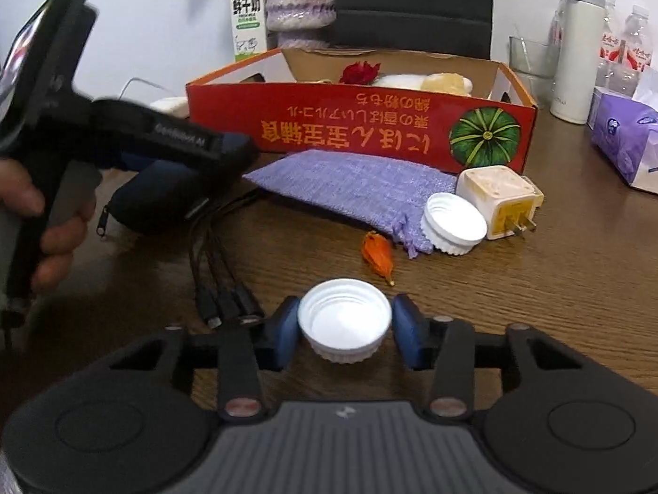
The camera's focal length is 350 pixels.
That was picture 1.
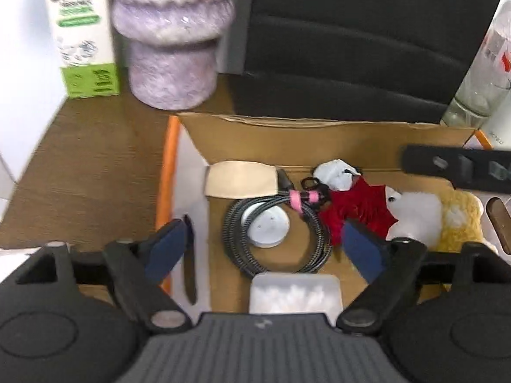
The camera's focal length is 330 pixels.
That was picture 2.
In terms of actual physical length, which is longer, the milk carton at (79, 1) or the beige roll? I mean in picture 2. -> The milk carton.
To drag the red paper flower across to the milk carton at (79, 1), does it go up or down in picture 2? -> Up.
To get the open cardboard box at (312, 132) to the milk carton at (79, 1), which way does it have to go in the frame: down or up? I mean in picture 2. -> Up.
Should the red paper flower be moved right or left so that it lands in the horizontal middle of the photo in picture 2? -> Left.
